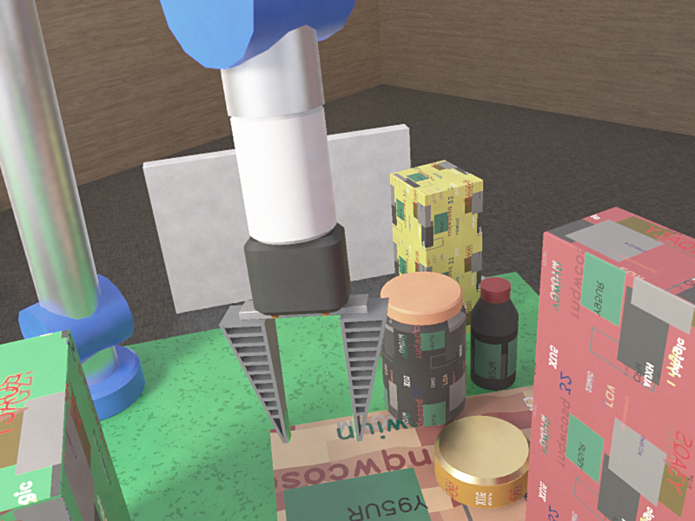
The distance between the lens and the can near (482, 462) is 23.0 in.
Between the jar near (424, 348) and the spot at (201, 181), the object deeper in the scene is the spot at (201, 181).
Of the spot at (614, 469) and the box near (439, 225), the camera is closer to the spot at (614, 469).
Comparing the spot at (177, 168) and the bottle near (493, 336), the more distant object is the spot at (177, 168).
